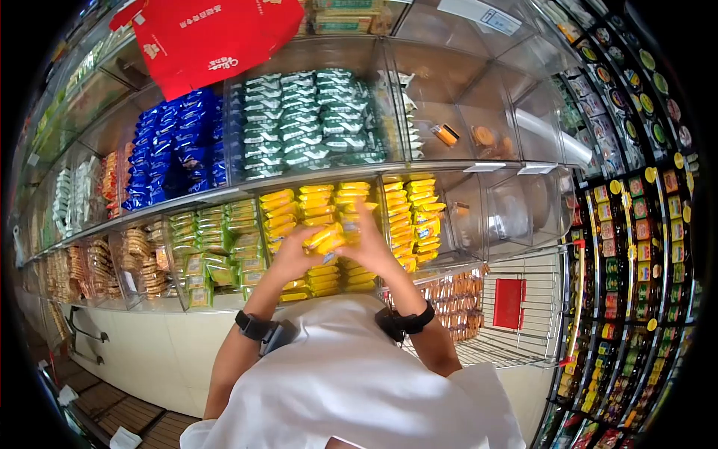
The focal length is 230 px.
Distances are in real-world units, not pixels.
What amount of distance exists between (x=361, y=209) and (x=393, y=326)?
0.731 feet

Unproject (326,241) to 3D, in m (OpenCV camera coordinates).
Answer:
(-0.055, 0.022, 0.408)

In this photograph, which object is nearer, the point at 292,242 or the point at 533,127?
the point at 292,242

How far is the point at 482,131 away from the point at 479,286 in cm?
69.5

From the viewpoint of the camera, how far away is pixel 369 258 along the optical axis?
0.38 meters

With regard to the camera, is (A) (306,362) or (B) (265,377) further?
(A) (306,362)

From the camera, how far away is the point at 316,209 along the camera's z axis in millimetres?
525

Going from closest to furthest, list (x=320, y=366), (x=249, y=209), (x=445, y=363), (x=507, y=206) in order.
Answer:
(x=320, y=366) → (x=445, y=363) → (x=249, y=209) → (x=507, y=206)

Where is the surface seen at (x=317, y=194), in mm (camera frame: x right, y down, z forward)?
(-91, -82, 523)

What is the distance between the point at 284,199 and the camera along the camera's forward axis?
0.51 m

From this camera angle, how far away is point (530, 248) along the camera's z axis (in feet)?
2.27

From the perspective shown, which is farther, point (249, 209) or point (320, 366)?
point (249, 209)

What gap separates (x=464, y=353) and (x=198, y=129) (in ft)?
3.67

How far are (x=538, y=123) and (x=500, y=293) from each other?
70.7 centimetres

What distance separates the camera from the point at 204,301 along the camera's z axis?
51.0 centimetres

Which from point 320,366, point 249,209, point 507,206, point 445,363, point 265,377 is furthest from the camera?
point 507,206

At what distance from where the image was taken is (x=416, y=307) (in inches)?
14.12

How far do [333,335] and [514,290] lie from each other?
2.730 ft

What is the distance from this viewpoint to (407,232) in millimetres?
609

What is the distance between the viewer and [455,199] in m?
0.80

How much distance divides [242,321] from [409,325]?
27.4 cm

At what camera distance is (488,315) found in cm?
88.2

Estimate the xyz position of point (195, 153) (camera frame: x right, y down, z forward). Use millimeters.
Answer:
(-314, -148, 345)
